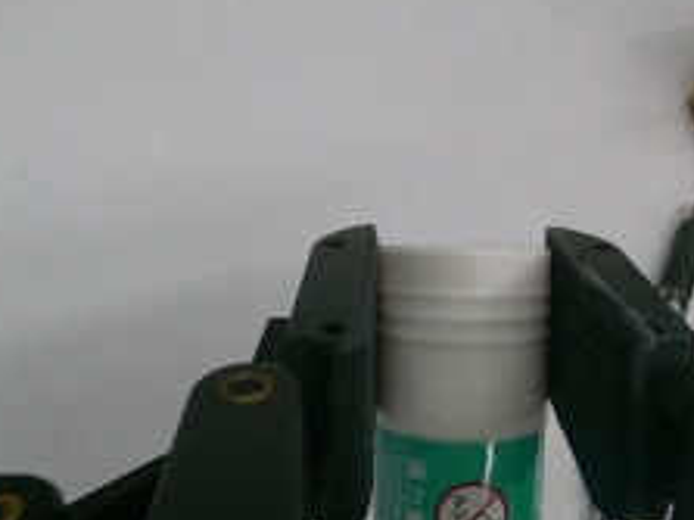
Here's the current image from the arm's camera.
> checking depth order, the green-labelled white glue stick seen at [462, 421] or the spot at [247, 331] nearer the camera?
the green-labelled white glue stick seen at [462, 421]
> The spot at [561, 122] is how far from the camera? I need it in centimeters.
25.9 centimeters
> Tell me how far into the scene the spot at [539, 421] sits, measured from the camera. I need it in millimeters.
84 millimeters
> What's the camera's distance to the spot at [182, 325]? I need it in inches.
6.8 inches
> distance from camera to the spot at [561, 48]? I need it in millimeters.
280 millimeters
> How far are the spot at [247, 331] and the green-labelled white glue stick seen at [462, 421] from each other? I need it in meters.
0.106 meters
